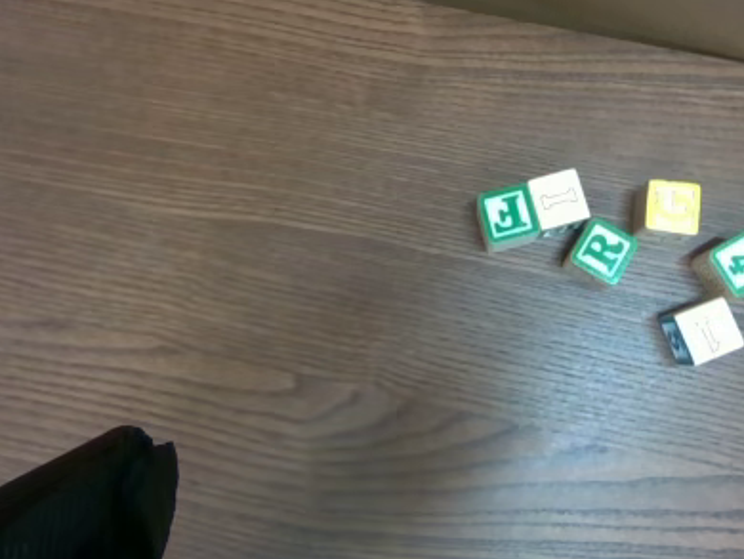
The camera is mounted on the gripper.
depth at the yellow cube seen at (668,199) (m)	0.36
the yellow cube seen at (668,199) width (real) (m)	0.04
